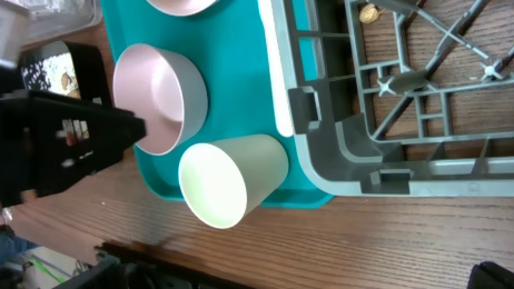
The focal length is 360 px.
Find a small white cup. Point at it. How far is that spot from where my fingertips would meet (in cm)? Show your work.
Where the fingertips would meet: at (297, 279), depth: about 9.5 cm
Small white cup: at (233, 170), depth: about 29.1 cm
Ahead = object depth - fingertip depth = 29.1 - 9.5 = 19.6 cm
Right of the fingertips: about -5.2 cm
Down from the fingertips: about -1.6 cm
Distance = sqrt(ahead^2 + right^2 + down^2) = sqrt(19.6^2 + (-5.2)^2 + (-1.6)^2) = 20.3 cm
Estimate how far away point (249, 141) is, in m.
0.334
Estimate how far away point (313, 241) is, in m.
0.377
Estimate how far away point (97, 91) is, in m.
0.494
